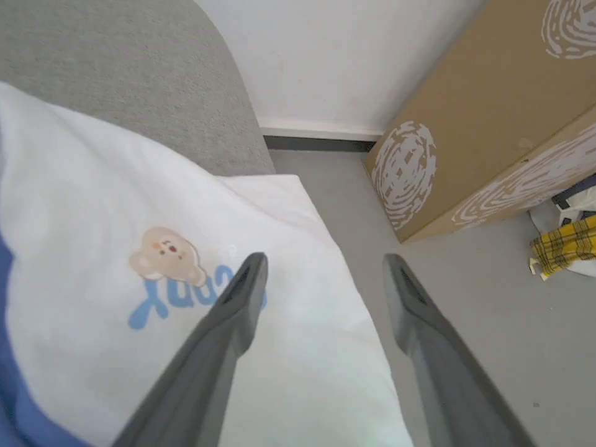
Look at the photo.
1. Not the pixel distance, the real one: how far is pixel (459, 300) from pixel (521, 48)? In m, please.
0.561 m
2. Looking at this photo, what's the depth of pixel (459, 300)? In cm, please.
73.3 cm
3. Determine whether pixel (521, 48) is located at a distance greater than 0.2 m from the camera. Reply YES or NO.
YES
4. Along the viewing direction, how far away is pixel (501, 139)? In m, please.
0.472 m
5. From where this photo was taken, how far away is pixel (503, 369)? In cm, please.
68.0 cm
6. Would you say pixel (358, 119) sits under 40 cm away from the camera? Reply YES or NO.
NO
